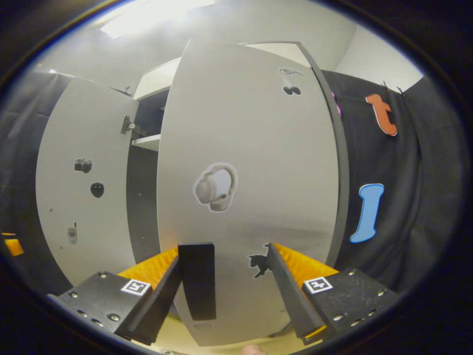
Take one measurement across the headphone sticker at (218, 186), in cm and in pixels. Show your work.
Real size ≈ 3.8 cm
Opposite edges: (200, 174), (233, 196)
Size in pixels = √((233 - 200)² + (196 - 174)²) = 40 px
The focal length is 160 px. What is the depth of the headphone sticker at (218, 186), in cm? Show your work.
Depth = focal length · real size / size in pixels = 160 · 3.8 / 40 = 15.2 cm
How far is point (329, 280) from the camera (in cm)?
6.2
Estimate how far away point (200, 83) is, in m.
0.148
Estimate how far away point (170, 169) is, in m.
0.138
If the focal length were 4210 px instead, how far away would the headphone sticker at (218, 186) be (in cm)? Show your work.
Depth = focal length · real size / size in pixels = 4210 · 3.8 / 40 = 399.9 cm
